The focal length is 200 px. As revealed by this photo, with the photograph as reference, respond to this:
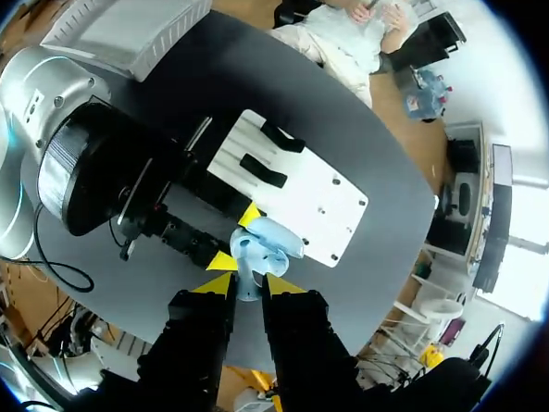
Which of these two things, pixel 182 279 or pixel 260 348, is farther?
pixel 260 348

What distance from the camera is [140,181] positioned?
0.350ft

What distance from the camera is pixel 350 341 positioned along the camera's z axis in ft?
1.506

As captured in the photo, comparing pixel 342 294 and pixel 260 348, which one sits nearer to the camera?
pixel 260 348

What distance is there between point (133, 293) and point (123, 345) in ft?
3.142

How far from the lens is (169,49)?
22.3 centimetres

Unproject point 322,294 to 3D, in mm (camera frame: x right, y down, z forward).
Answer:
(106, 190, 382)

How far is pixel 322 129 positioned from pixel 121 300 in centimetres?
49.0

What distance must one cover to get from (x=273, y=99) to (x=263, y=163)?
0.116 meters

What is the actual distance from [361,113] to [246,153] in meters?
0.274

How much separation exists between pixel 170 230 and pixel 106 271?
25.4 centimetres

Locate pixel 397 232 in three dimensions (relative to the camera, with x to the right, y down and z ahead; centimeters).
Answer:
(33.0, 7.1, 44.6)

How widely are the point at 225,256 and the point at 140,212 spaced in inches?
2.84

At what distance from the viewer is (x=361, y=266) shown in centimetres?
40.9

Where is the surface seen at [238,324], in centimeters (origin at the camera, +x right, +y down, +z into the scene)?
(-6.5, 23.1, 32.7)

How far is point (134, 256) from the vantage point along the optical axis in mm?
251

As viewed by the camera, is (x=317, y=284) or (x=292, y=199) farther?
(x=317, y=284)

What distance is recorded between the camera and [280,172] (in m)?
0.280

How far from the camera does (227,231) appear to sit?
0.299 metres

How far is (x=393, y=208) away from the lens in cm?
42.5

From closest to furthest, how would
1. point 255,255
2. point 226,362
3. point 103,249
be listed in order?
point 255,255 → point 103,249 → point 226,362

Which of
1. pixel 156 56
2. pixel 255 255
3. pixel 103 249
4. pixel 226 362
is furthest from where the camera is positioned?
pixel 226 362

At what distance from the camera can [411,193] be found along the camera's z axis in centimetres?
45.2
